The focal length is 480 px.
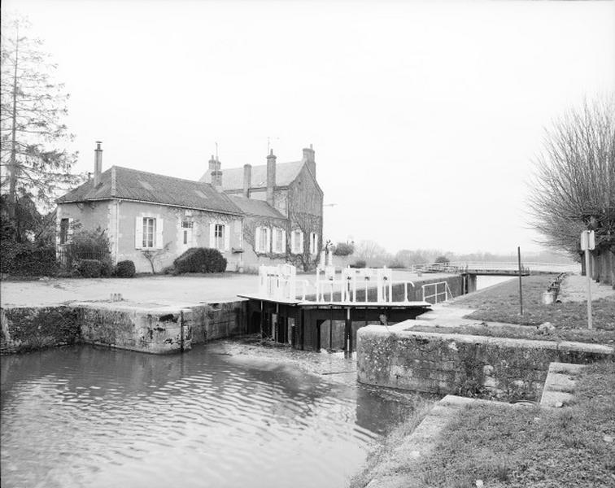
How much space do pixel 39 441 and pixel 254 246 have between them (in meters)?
25.7

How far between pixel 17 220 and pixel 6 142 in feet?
10.3

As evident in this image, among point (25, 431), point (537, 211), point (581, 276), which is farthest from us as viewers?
point (581, 276)

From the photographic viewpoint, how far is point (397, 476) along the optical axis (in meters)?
3.57

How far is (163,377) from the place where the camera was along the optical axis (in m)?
9.27

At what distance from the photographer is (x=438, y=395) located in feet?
25.5

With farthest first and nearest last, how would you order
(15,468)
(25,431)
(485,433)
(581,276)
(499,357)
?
1. (581,276)
2. (499,357)
3. (25,431)
4. (15,468)
5. (485,433)

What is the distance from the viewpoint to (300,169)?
3697 cm

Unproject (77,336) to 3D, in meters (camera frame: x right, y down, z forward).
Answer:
(-5.88, 2.36, 12.37)

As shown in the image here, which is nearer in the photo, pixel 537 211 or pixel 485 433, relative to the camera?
pixel 485 433

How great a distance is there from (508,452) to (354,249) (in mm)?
36795

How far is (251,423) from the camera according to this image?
22.2 ft

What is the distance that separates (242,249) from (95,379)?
20208 millimetres

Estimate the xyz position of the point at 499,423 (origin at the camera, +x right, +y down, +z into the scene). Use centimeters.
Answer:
(176, 165, 444)

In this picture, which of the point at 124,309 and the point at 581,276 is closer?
the point at 124,309

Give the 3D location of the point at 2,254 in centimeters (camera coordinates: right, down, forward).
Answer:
(-1156, 38, 1830)

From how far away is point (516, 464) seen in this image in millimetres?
3508

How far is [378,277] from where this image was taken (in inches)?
479

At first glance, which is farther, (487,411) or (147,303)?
(147,303)

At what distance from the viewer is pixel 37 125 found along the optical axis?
2100 cm

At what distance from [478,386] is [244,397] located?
375 centimetres

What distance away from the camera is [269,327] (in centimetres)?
1459

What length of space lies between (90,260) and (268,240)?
561 inches
